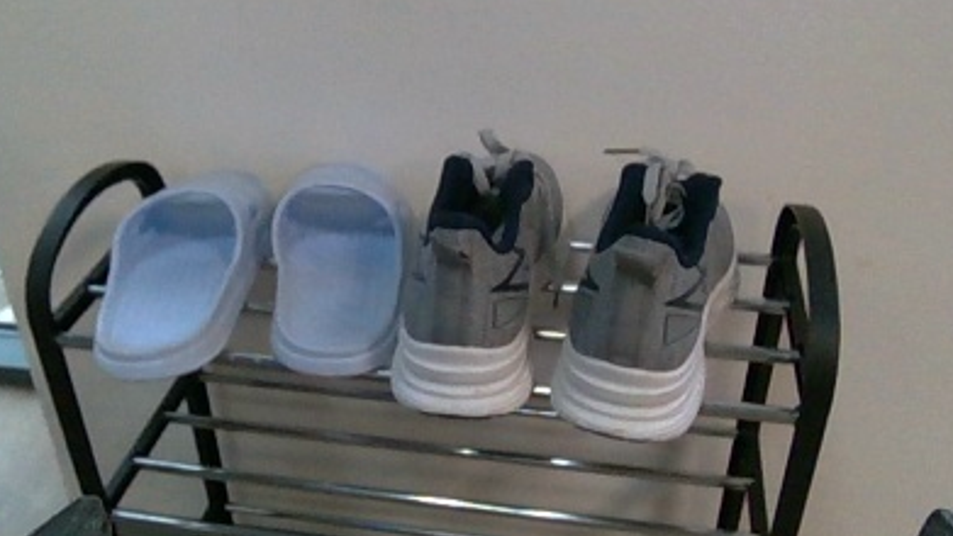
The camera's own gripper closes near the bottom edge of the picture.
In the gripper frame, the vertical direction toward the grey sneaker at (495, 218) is down.
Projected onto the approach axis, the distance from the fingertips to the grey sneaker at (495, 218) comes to 0.415 metres.
